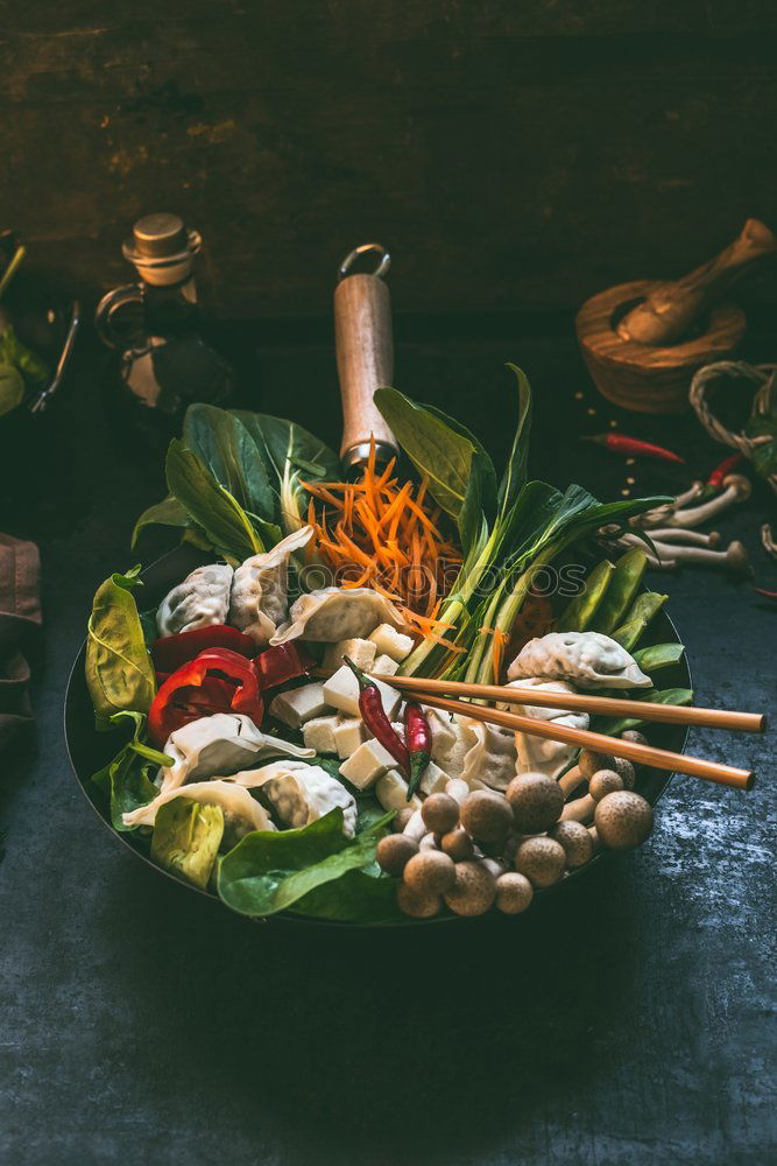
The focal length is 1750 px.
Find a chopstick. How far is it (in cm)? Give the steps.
Position in the image: (584, 704)
Opposite edges: (371, 673), (765, 725)
Size in the image = √((765 - 371)² + (725 - 673)²) = 397 px
Real size ≈ 18.7 cm
Distance = focal length × real size / size in the image = 1750 × 18.7 / 397 = 82.4 cm
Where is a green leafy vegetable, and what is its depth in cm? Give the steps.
Position in the image: (292, 864)
Opposite edges: (218, 890), (393, 815)
Size in the image = √((393 - 218)² + (890 - 815)²) = 190 px
Real size ≈ 8.6 cm
Distance = focal length × real size / size in the image = 1750 × 8.6 / 190 = 79.2 cm
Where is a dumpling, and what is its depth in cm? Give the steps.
Position in the image: (219, 749)
Opposite edges: (160, 768), (311, 749)
Size in the image = √((311 - 160)² + (768 - 749)²) = 152 px
Real size ≈ 7.3 cm
Distance = focal length × real size / size in the image = 1750 × 7.3 / 152 = 84.0 cm
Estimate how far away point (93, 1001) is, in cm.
87.1
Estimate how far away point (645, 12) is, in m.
1.10
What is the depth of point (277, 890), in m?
0.79
